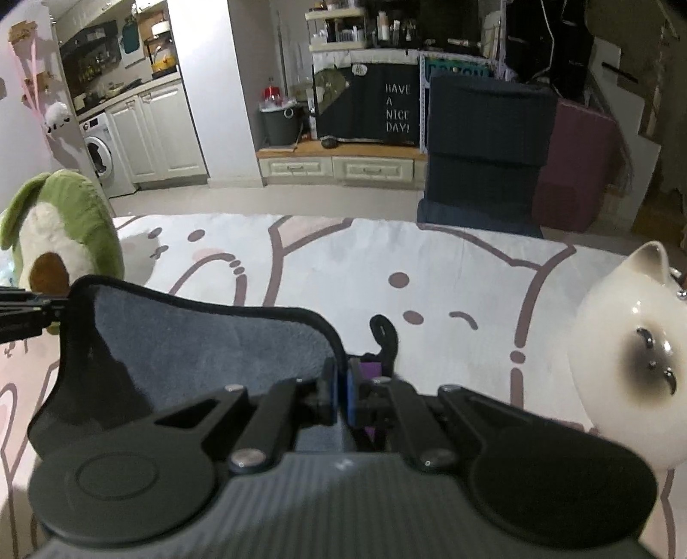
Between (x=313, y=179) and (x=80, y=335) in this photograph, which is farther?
(x=313, y=179)

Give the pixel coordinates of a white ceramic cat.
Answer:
[631, 357]

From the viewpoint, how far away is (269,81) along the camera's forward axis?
1799 millimetres

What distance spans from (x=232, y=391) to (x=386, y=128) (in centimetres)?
190.6

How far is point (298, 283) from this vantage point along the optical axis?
0.309 metres

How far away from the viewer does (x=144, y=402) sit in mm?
186

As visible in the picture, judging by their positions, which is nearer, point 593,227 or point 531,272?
point 531,272

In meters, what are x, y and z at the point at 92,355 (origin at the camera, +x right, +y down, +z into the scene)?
(-0.201, 0.051, 0.196)

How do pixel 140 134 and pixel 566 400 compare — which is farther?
pixel 140 134

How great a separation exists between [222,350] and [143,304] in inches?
2.97

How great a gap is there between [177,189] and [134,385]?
252.8 centimetres

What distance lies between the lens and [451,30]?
1363mm

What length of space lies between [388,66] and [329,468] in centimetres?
186.6

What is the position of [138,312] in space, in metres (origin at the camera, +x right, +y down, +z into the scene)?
(-0.147, 0.015, 0.197)

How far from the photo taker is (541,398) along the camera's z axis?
0.203 m

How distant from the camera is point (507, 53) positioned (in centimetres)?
108.2

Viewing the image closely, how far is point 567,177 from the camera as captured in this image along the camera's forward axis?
1.281 meters

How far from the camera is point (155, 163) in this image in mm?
2120
